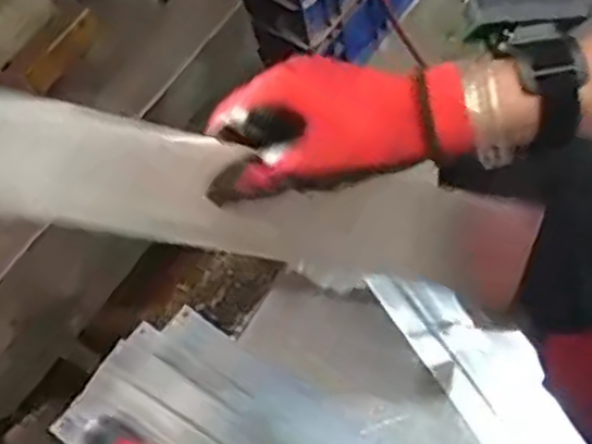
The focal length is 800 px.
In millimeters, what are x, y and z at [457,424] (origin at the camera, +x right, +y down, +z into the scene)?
(123, 154, 603)

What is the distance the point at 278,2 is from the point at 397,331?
24.92 inches

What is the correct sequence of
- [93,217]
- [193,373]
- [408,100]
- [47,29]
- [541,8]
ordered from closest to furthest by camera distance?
1. [408,100]
2. [93,217]
3. [47,29]
4. [193,373]
5. [541,8]

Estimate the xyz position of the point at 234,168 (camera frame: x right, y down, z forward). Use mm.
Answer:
(-31, -28, 422)

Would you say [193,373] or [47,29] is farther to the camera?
[193,373]

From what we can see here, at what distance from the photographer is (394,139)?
1.312ft

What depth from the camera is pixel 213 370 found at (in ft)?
2.049

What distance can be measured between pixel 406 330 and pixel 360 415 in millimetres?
75

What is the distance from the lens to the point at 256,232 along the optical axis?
1.453 feet

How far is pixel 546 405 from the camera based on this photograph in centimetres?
59.0

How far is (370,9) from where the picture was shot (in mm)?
1231

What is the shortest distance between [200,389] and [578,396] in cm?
28.1

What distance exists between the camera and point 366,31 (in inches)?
49.20

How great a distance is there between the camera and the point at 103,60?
581mm

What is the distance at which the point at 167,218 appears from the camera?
17.31 inches

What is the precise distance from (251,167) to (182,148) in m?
0.037

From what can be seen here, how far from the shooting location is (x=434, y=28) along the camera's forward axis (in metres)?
1.429

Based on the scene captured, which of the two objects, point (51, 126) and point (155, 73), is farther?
point (155, 73)

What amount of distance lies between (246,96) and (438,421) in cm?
31.7

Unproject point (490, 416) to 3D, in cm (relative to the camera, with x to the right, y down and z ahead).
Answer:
(14.7, 14.7, 59.9)

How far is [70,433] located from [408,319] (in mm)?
265

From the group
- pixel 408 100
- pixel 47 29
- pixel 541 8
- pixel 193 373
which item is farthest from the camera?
pixel 541 8

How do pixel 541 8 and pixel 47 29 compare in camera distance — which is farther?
pixel 541 8
